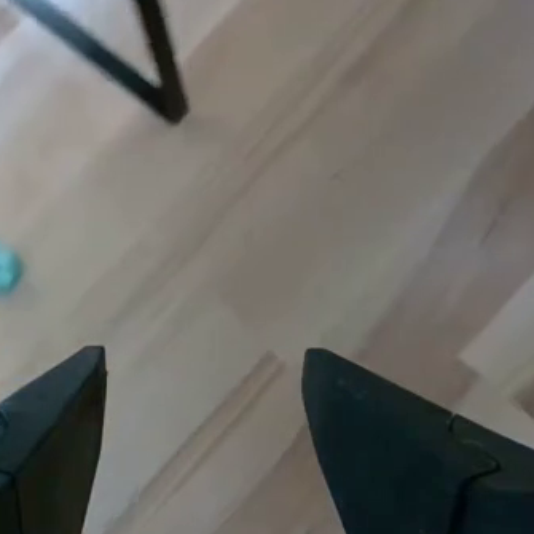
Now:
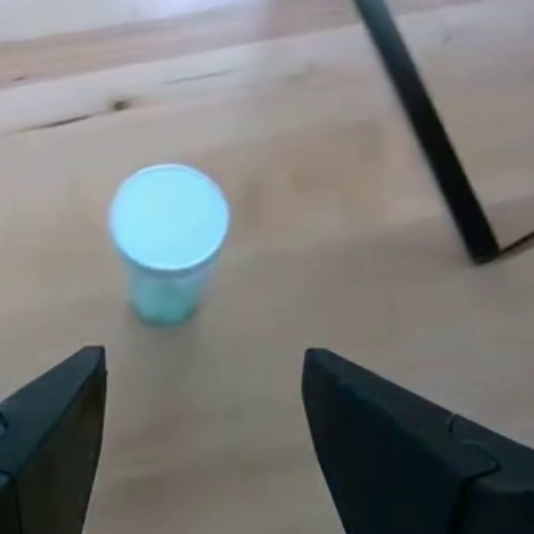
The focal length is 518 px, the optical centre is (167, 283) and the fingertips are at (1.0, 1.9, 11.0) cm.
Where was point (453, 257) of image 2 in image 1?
[158, 129]
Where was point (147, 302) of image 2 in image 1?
out of view
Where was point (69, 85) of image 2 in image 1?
out of view
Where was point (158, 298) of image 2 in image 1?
out of view
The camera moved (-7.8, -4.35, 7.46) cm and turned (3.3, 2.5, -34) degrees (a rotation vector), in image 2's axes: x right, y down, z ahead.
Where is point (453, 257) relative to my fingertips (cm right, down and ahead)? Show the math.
Match in image 1: (158, 129)
Lens distortion: small
Corrected for the turn = (158, 129) rotated by (-3.3, -2.5, 34) degrees = (215, 174)
Parallax in x = 215 - 453 = -238 px
Pixels from centre = 215 - 167 = 48 px
Depth = (focal length × move right - pixels from centre × move ahead) / parallax = (518 × (-7.8) - 48 × 7.46) / (-238) = (-4040.4 - 358.08) / (-238) = -4398.48 / (-238) = 18.5 cm
Right of the camera = (x - centre x) × depth / focal length = (453 - 167) × 18.5 / 518 = 10.2 cm
Down from the camera = (y - centre y) × depth / focal length = (257 - 283) × 18.5 / 518 = -0.9 cm
Offset = (right, down, depth) - fingertips = (10.2, -0.9, 18.5) - (1.0, 1.9, 11.0) = (9.2, -2.8, 7.5) cm
Between the fingers? no
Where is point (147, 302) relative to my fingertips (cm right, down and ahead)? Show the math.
Match in image 1: out of view, so can't triangulate
Estimated depth ≈ 15.3 cm
Right of the camera = (x - centre x) × depth / focal length = (147 - 167) × 15.3 / 518 = -0.6 cm
Down from the camera = (y - centre y) × depth / focal length = (302 - 283) × 15.3 / 518 = 0.6 cm
Offset = (right, down, depth) - fingertips = (-0.6, 0.6, 15.3) - (1.0, 1.9, 11.0) = (-1.6, -1.3, 4.3) cm
Between the fingers? no
